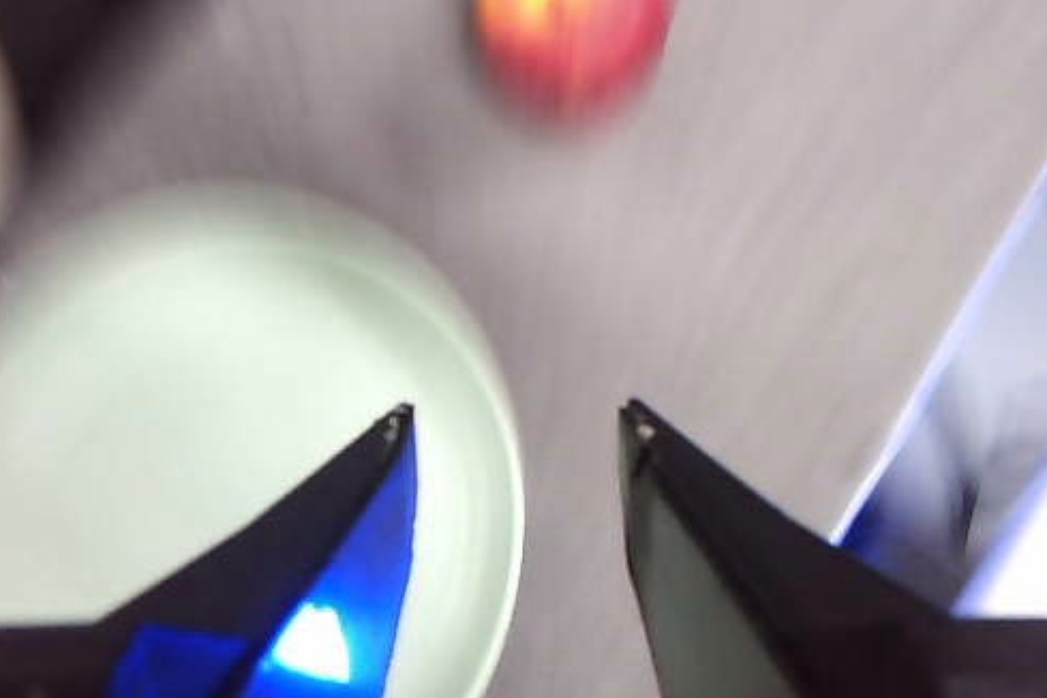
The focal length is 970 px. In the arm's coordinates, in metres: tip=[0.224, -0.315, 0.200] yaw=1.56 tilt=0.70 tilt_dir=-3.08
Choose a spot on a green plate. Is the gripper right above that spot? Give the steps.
Green plate: pixel (185, 431)
Spot straight below the gripper: (562, 525)
Gap right in the image: about -0.128 m
Gap up in the image: about 0.033 m
Image right, in the arm's axes = (cos(yaw), sin(yaw)) = (cos(1.56), sin(1.56)) = (0.011, 1.000)
Image up, in the arm's axes = (-sin(yaw), cos(yaw)) = (-1.000, 0.011)
Move = gap right * image right + gap up * image up = -0.128 * (0.011, 1.000) + 0.033 * (-1.000, 0.011) = (-0.034, -0.128) m
New position = tip + move = (0.224, -0.315) + (-0.034, -0.128) = (0.190, -0.443) m
Distance to move = sqrt((-0.034)^2 + (-0.128)^2) = 0.132 m
Lined up (within 0.02 m)? 0.132 >= 0.02, so no
